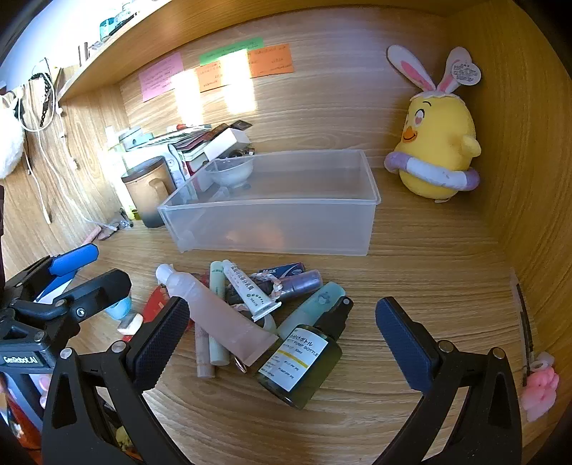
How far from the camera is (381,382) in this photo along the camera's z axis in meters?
0.128

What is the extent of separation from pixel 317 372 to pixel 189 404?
112mm

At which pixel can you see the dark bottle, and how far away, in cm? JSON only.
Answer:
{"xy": [304, 361], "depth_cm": 12.1}

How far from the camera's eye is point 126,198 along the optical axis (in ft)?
1.240

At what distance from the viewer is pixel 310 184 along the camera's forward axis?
1.167ft

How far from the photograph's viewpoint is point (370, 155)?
40.2 cm

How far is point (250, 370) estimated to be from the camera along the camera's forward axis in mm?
155

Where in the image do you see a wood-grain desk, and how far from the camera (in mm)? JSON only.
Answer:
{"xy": [411, 286], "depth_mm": 191}

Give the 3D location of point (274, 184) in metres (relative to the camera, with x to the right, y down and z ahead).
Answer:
(-0.013, -0.089, 0.369)

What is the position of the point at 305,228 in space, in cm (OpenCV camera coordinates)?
(2.4, -0.9, 22.7)

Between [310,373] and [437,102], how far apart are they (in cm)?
35.3

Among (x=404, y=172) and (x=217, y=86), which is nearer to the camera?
(x=404, y=172)

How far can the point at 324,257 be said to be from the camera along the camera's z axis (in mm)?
245

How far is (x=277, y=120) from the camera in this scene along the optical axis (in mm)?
402

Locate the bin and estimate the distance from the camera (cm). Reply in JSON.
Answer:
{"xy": [279, 229], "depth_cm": 23.5}

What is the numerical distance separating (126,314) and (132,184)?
8.40 inches

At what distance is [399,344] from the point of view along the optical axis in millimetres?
76

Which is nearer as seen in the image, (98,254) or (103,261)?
(98,254)

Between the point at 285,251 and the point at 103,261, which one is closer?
the point at 285,251

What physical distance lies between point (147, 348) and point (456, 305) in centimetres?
24.2
